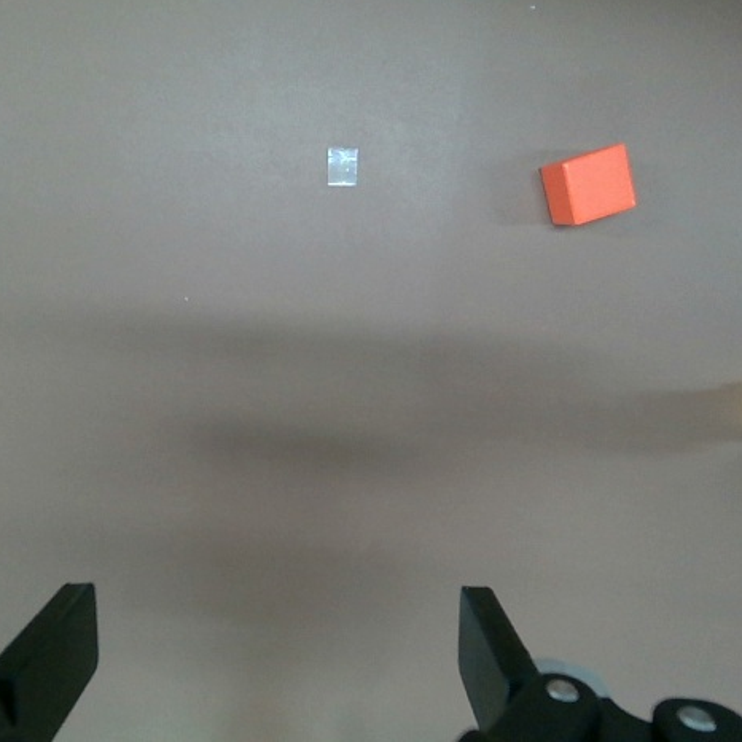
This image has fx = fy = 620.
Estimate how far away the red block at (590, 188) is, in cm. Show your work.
Actual size ≈ 5.0 cm
Endpoints: (580, 155), (599, 217)
Size in the image = √((599 − 580)² + (217 − 155)²) = 65 px
Depth = focal length × actual size ÷ size in the image = 620 × 5.0 ÷ 65 = 47.7 cm
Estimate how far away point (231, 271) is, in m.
0.53
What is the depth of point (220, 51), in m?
0.49
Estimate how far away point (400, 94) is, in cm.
50.2
